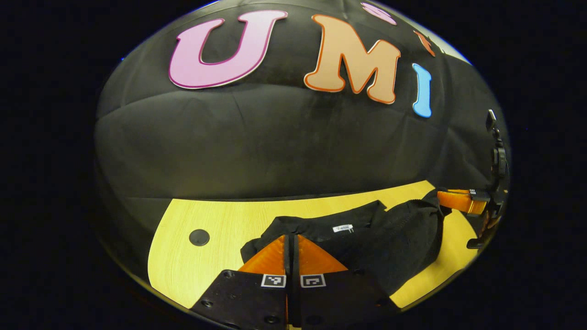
How far back is the point at (237,161) relative to the yellow wooden table at (220,229), as seen by the camera in centimeters? No need to be exact. Format: JSON
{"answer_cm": 7}

Is it more than 70cm from the camera to the point at (214,193)? Format: JSON
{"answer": false}

Say the depth of the small white tag at (343,228). Measure in centimeters. No need to be exact. Format: JSON
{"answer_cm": 29}

Between the small white tag at (343,228) and the yellow wooden table at (220,229), how far is it in centimeters? No need to be exact. Format: JSON
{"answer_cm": 28}

Depth of the point at (176,212) from the viewer in centimeters? No need to be exact. Format: JSON
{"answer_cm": 28}

Which of the point at (280,226) or the point at (208,204) is the shorter distance from the camera? Format: JSON
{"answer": "point at (280,226)"}

From the point at (199,189), how far is the point at (280,226) in centimeters? No need to be exact. Format: JSON
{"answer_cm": 25}

